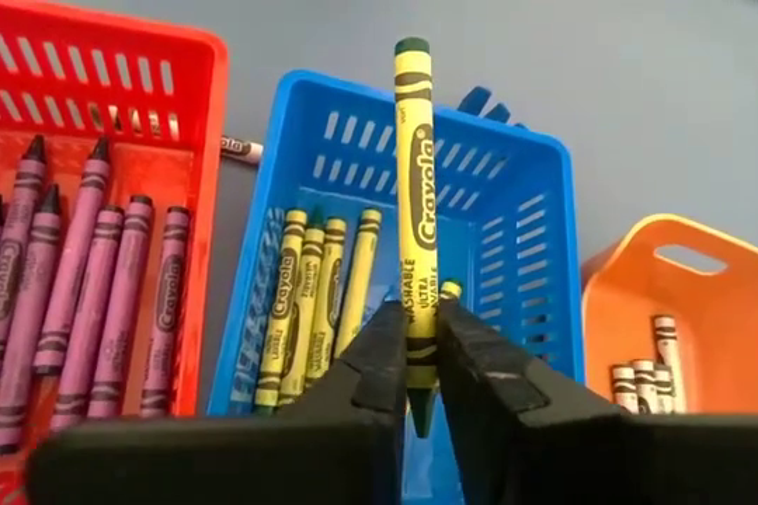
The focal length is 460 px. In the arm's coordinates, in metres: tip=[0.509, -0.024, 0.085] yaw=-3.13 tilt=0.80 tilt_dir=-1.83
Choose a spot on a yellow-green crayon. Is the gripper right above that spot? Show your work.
Yellow-green crayon: pixel (414, 197)
Where the gripper would land: (347, 375)
Offset right in the picture: about -0.007 m, after correcting for the viewing angle (in raw pixels, the point is right of the landing spot)
Offset up in the picture: about 0.024 m
Picture right, in the arm's axes = (cos(yaw), sin(yaw)) = (cos(-3.13), sin(-3.13)) = (-1.000, -0.012)
Picture up, in the arm's axes = (-sin(yaw), cos(yaw)) = (0.012, -1.000)
Move = offset right * picture right + offset up * picture up = -0.007 * (-1.000, -0.012) + 0.024 * (0.012, -1.000) = (0.007, -0.024) m
Goal = tip + move = (0.509, -0.024) + (0.007, -0.024) = (0.516, -0.048) m
Length of the move = sqrt(0.007^2 + (-0.024)^2) = 0.025 m
Lined up (within 0.02 m)? 0.025 >= 0.02, so no
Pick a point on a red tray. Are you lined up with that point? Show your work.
Red tray: pixel (200, 84)
Where the gripper would land: (347, 375)
Offset right in the picture: about -0.065 m
Offset up in the picture: about 0.092 m
Picture right, in the arm's axes = (cos(yaw), sin(yaw)) = (cos(-3.13), sin(-3.13)) = (-1.000, -0.012)
Picture up, in the arm's axes = (-sin(yaw), cos(yaw)) = (0.012, -1.000)
Move = offset right * picture right + offset up * picture up = -0.065 * (-1.000, -0.012) + 0.092 * (0.012, -1.000) = (0.066, -0.091) m
Goal = tip + move = (0.509, -0.024) + (0.066, -0.091) = (0.575, -0.115) m
Length of the move = sqrt(0.066^2 + (-0.091)^2) = 0.112 m
Lined up (within 0.02 m)? 0.112 >= 0.02, so no
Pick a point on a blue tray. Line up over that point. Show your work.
Blue tray: pixel (539, 241)
Where the gripper would land: (347, 375)
Offset right in the picture: about 0.066 m
Offset up in the picture: about 0.048 m
Picture right, in the arm's axes = (cos(yaw), sin(yaw)) = (cos(-3.13), sin(-3.13)) = (-1.000, -0.012)
Picture up, in the arm's axes = (-sin(yaw), cos(yaw)) = (0.012, -1.000)
Move = offset right * picture right + offset up * picture up = 0.066 * (-1.000, -0.012) + 0.048 * (0.012, -1.000) = (-0.065, -0.049) m
Goal = tip + move = (0.509, -0.024) + (-0.065, -0.049) = (0.444, -0.073) m
Length of the move = sqrt((-0.065)^2 + (-0.049)^2) = 0.081 m
Lined up before the move (within 0.02 m)? 0.081 >= 0.02, so no
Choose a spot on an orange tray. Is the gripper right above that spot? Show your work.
Orange tray: pixel (725, 337)
Where the gripper would land: (347, 375)
Offset right in the picture: about 0.177 m
Offset up in the picture: about 0.023 m
Picture right, in the arm's axes = (cos(yaw), sin(yaw)) = (cos(-3.13), sin(-3.13)) = (-1.000, -0.012)
Picture up, in the arm's axes = (-sin(yaw), cos(yaw)) = (0.012, -1.000)
Move = offset right * picture right + offset up * picture up = 0.177 * (-1.000, -0.012) + 0.023 * (0.012, -1.000) = (-0.177, -0.025) m
Goal = tip + move = (0.509, -0.024) + (-0.177, -0.025) = (0.332, -0.049) m
Length of the move = sqrt((-0.177)^2 + (-0.025)^2) = 0.179 m
Lined up (within 0.02 m)? 0.179 >= 0.02, so no
